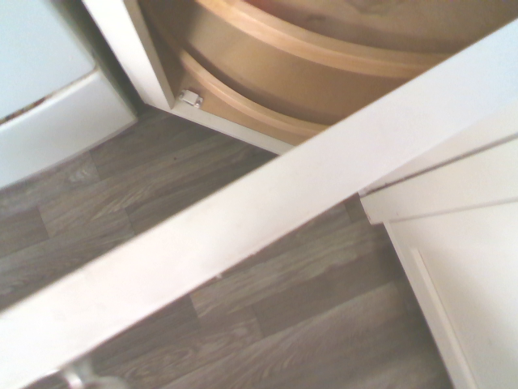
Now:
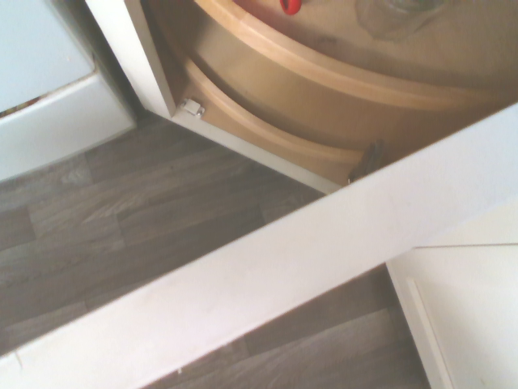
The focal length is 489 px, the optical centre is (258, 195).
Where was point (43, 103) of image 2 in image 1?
[48, 103]
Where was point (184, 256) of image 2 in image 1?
hidden
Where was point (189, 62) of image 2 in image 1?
[184, 53]
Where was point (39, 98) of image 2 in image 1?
[44, 98]
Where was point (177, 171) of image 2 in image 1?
[180, 162]
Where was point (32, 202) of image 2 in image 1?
[42, 202]
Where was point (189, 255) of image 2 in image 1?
hidden
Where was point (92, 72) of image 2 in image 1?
[93, 70]
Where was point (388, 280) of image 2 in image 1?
[393, 254]
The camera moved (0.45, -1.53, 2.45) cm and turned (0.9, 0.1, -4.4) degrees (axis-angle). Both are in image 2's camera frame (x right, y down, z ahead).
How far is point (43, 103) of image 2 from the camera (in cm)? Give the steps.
Same point in image 1: (48, 103)
Lens distortion: small
Without the rotation = (48, 103) rotated by (-0.9, -0.1, 4.4) degrees = (55, 95)
Parallax in x = 55 − 43 = 12 px
Pixels from centre = 55 − 258 = -203 px
Depth = (focal length × move right − pixels from centre × move ahead) ÷ parallax = (489 × 0.45 − (-203) × 2.45) ÷ 12 = (220.05 − (-497.35)) ÷ 12 = 717.4 ÷ 12 = 59.8 cm
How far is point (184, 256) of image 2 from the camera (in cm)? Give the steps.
Same point in image 1: hidden, so can't triangulate
Depth ≈ 91.3 cm
